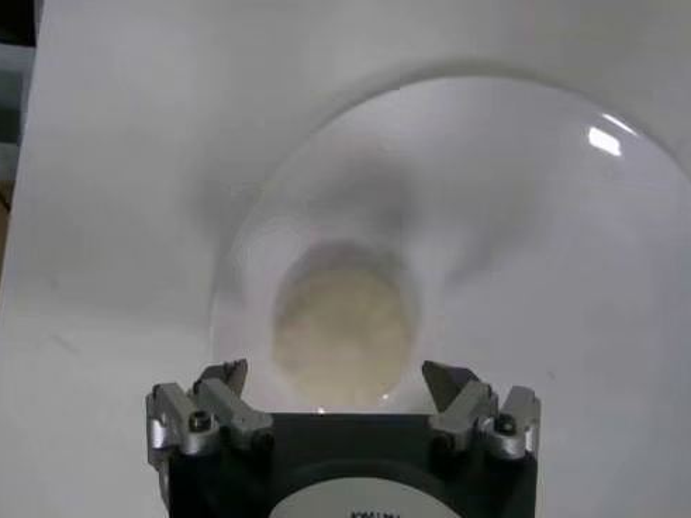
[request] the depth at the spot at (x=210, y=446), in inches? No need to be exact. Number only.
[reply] 6
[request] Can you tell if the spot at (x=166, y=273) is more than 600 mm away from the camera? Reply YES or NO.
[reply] NO
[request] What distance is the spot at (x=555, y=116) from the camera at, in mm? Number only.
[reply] 287
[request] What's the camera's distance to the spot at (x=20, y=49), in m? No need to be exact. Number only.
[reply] 0.80
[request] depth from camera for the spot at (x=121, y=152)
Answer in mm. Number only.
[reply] 284
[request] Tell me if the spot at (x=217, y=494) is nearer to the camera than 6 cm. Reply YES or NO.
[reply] NO
